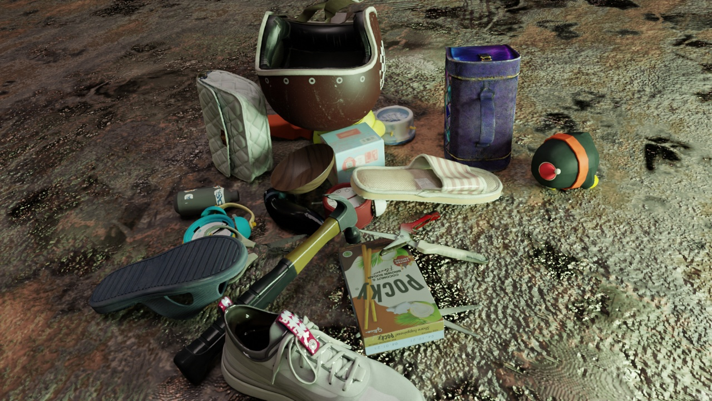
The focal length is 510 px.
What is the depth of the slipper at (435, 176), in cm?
86.0
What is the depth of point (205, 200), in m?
0.878
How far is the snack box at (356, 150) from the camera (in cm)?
92.3
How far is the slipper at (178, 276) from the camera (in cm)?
73.0
